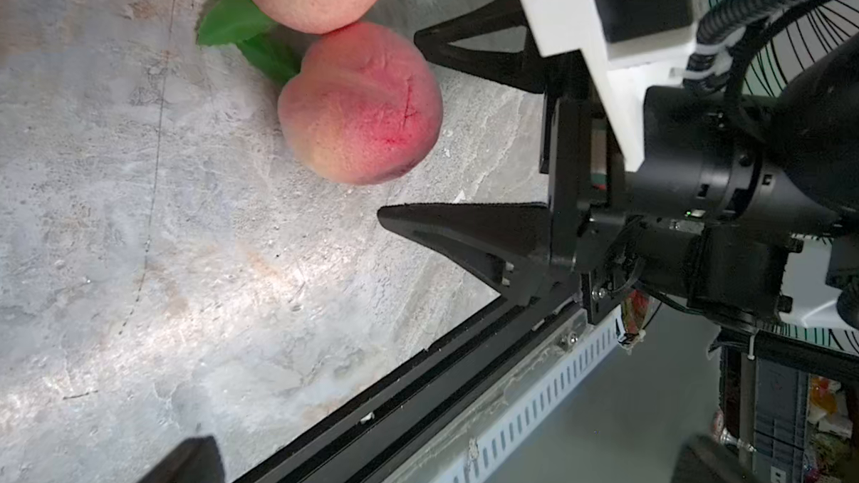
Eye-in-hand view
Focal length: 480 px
(1) Move the end effector until it points at the peach at 363,100 — how far in each direction, sideways and vertical?
Solution: 3 cm to the left, 3 cm up
(2) Question for the scene: gripper goes 30 cm ahead in its facing direction — is the peach at 363,100 still beyond it? Return a boolean.
Solution: false
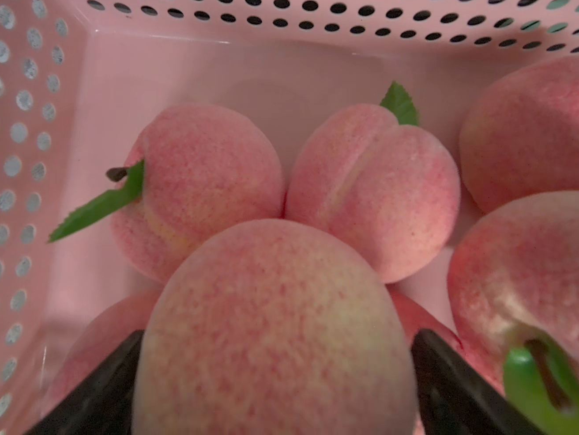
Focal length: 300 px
(3) Move the end effector until it points at the green leaf at 113,200 — how far in each direction, sideways and vertical?
Solution: 6 cm to the left, 4 cm up
(4) Question for the scene: gripper goes 3.7 cm ahead in its facing direction — is the green leaf at 113,200 still beyond it? Return a boolean.
Solution: false
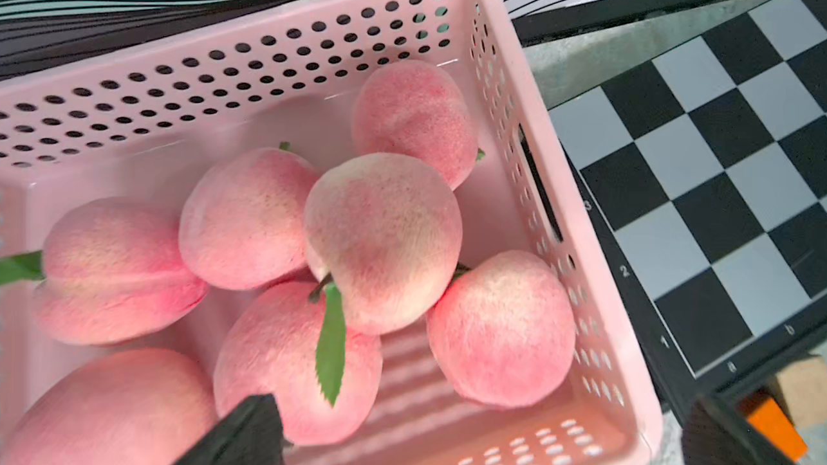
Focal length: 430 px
(5) Question for the scene: gripper goes 5.1 cm ahead in its facing direction — is the wooden block at 804,390 still beyond it? Return a boolean.
Solution: true
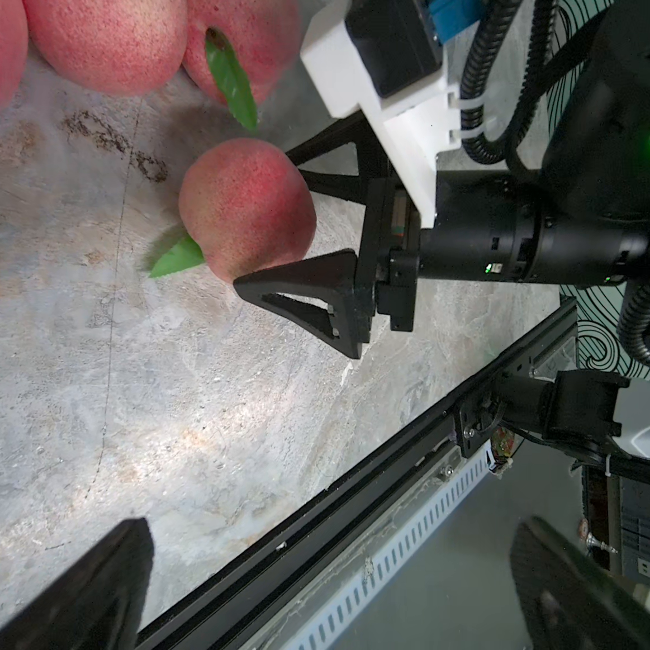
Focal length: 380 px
(6) Question for the scene: gripper goes 6 cm ahead in its facing direction — is the peach at 247,213 still beyond it? Return a boolean.
Solution: true
